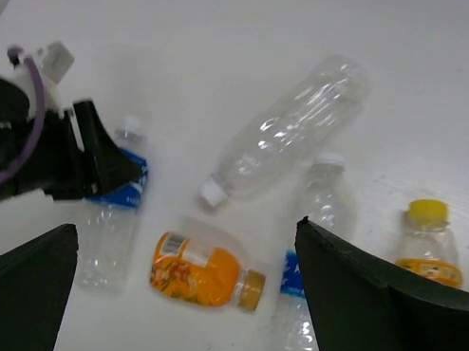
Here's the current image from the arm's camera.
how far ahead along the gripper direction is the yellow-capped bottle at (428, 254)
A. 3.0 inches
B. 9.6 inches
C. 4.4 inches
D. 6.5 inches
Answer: A.
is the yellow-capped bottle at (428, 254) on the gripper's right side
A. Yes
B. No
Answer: A.
